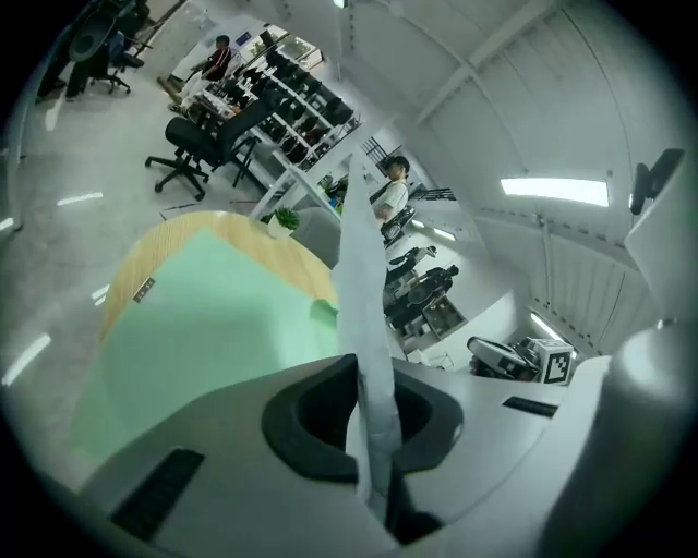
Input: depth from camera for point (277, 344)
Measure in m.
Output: 0.23
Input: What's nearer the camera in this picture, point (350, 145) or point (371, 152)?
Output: point (350, 145)
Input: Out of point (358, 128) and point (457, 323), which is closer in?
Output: point (358, 128)
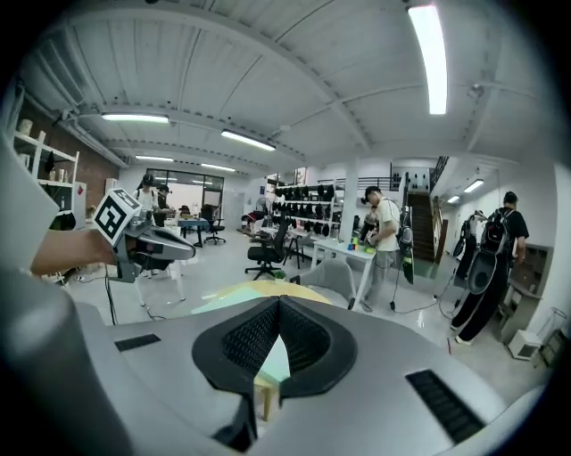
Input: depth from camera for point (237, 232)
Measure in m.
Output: 5.68
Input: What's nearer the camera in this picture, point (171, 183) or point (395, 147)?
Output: point (395, 147)
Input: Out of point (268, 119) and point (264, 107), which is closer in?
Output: point (264, 107)
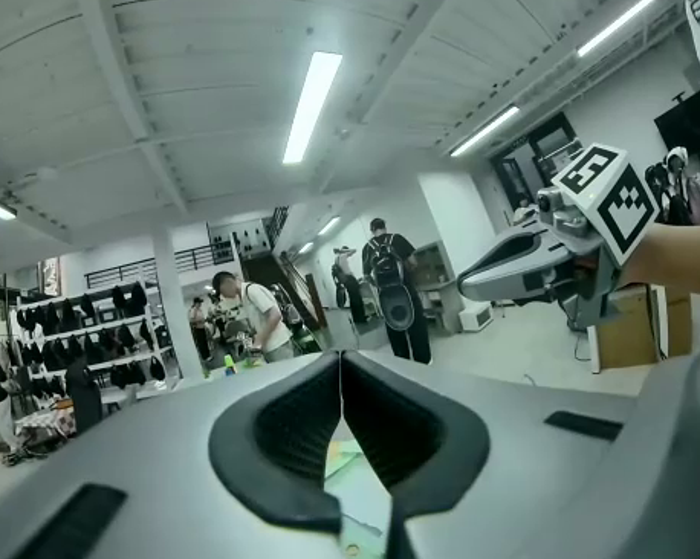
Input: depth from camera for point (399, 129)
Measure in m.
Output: 2.65
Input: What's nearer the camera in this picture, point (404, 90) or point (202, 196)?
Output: point (404, 90)
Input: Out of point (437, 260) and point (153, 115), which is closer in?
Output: point (153, 115)
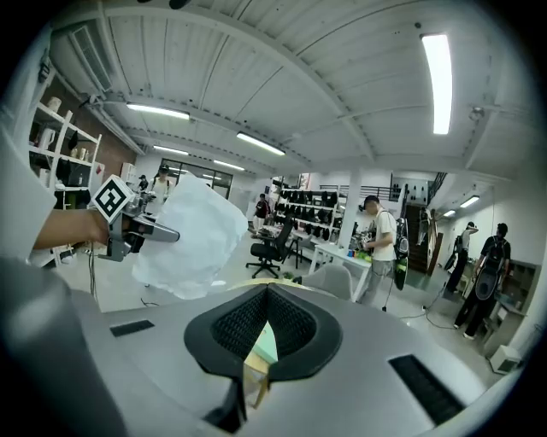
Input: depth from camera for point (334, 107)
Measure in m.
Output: 1.29
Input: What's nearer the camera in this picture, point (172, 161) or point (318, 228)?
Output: point (318, 228)
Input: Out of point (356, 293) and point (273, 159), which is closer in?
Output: point (356, 293)
